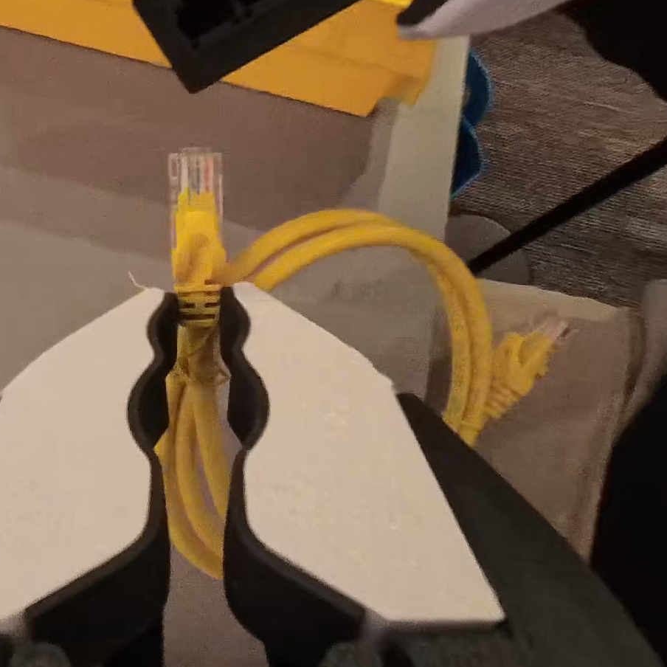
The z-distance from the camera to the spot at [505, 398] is 22 centimeters.
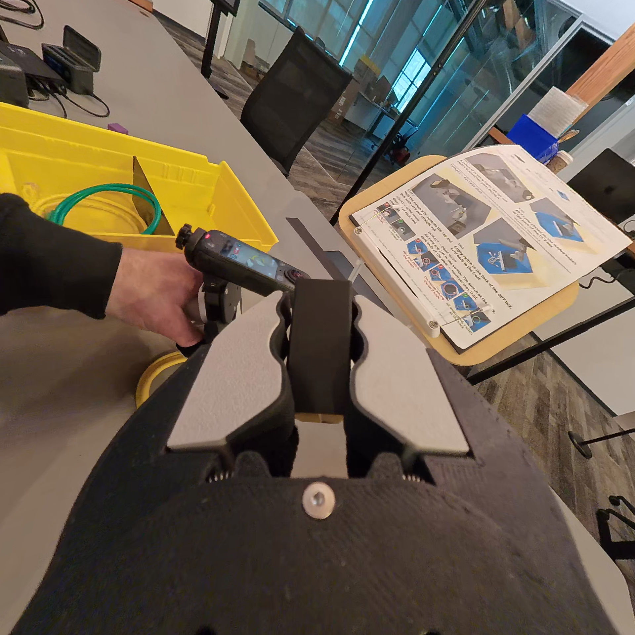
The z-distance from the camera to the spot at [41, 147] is 34 centimeters.
